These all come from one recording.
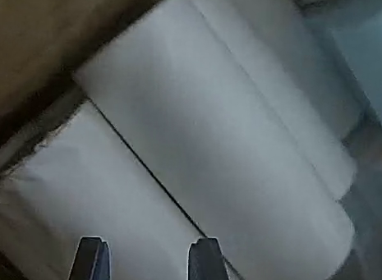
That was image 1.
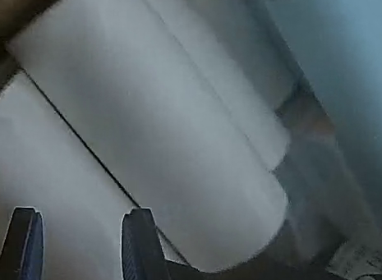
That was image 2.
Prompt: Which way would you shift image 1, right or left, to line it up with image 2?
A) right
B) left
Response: B

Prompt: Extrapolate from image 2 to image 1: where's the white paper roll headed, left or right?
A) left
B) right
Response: B

